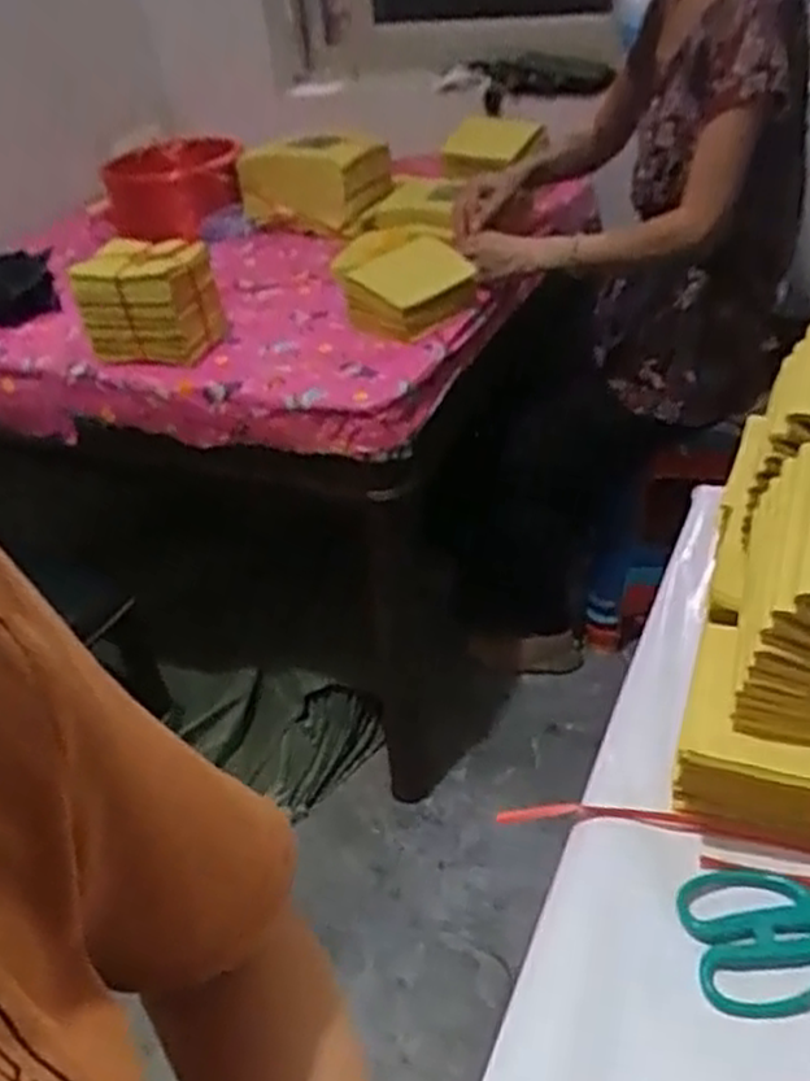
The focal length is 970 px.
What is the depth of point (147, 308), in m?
1.310
